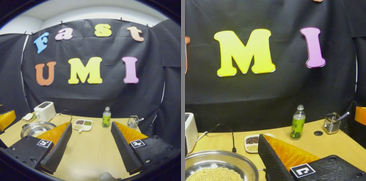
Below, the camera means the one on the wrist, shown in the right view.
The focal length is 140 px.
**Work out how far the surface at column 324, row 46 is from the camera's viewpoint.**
90.5cm

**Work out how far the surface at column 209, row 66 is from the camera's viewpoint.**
67.8cm

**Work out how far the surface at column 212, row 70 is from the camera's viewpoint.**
68.9cm

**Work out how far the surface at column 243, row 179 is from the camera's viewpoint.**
35.6cm

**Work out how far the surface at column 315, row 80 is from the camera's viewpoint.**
92.9cm

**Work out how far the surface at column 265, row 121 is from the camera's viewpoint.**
87.2cm

